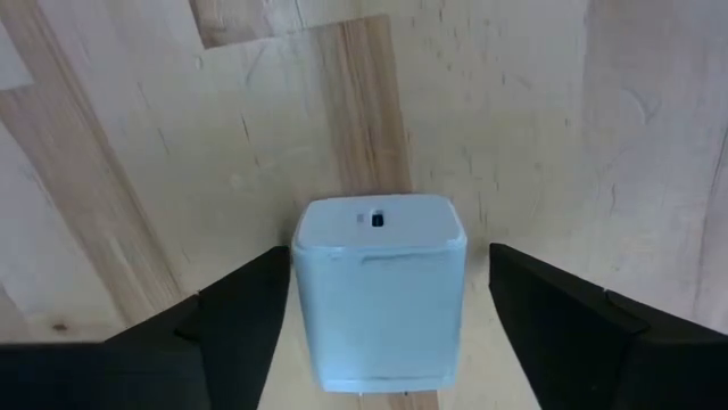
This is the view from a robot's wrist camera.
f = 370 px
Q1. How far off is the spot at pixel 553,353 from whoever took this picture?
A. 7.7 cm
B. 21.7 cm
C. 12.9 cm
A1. A.

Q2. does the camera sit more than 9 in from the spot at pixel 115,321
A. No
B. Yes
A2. A.

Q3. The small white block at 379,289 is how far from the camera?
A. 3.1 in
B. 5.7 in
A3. A.

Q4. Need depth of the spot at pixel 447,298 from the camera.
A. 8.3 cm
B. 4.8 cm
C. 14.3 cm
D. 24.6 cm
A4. A.

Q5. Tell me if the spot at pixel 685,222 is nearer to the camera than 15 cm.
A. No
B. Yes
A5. B.

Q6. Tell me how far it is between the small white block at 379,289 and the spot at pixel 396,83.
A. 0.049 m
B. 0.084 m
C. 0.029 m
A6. A.

